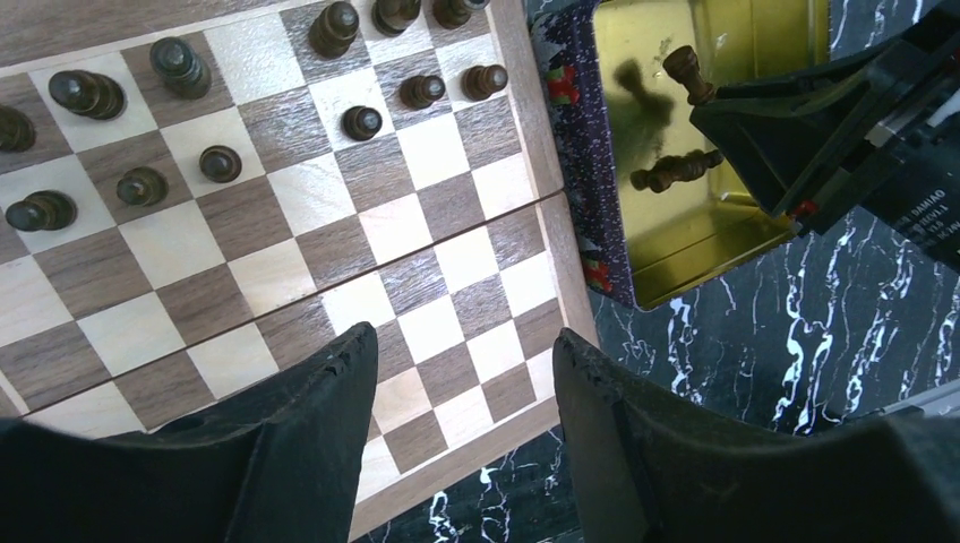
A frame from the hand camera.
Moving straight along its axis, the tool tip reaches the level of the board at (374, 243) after 0.08 m.
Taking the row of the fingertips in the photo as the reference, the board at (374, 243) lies above it.
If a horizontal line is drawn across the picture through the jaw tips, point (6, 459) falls below it.
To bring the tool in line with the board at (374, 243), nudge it left.
